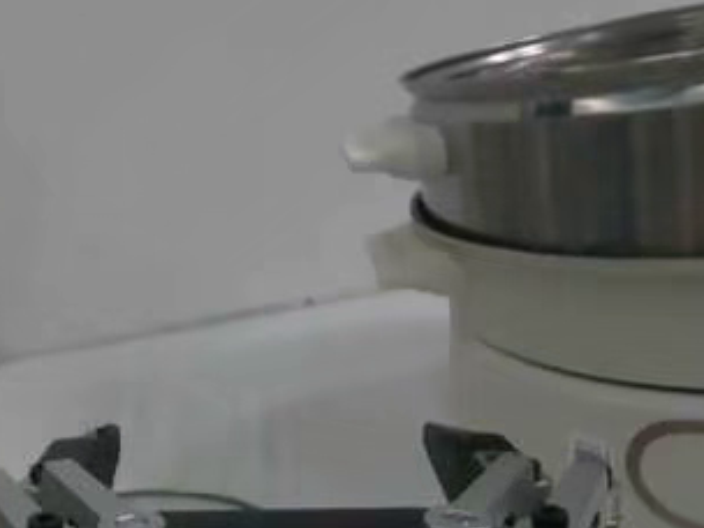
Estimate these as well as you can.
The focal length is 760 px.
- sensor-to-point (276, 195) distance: 723 mm.
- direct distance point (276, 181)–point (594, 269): 444 mm.
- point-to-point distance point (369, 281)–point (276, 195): 125 mm.
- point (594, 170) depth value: 305 mm.
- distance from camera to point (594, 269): 315 mm.
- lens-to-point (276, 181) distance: 719 mm.
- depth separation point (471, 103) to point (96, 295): 388 mm.
